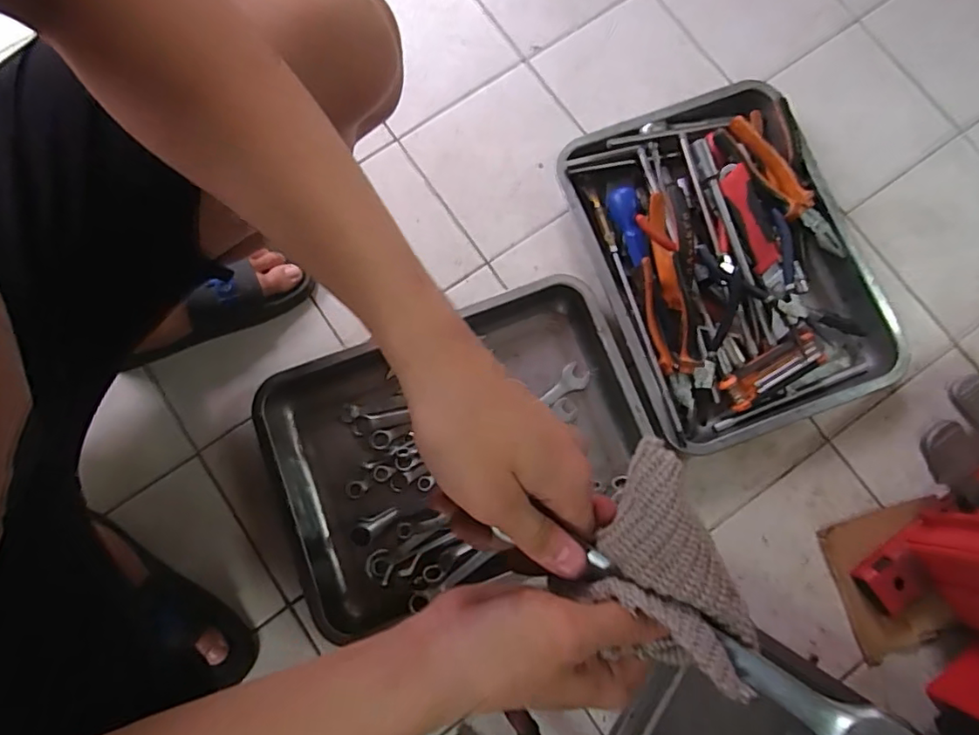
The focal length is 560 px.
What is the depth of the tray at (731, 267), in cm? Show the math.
Opposite edges: (670, 106), (796, 421)
Real span ~ 39.6 cm
Span in the image = sqrt((796 - 670)**2 + (421 - 106)**2) = 339 px
Depth = focal length * real span / span in the image = 560 * 39.6 / 339 = 65.4 cm
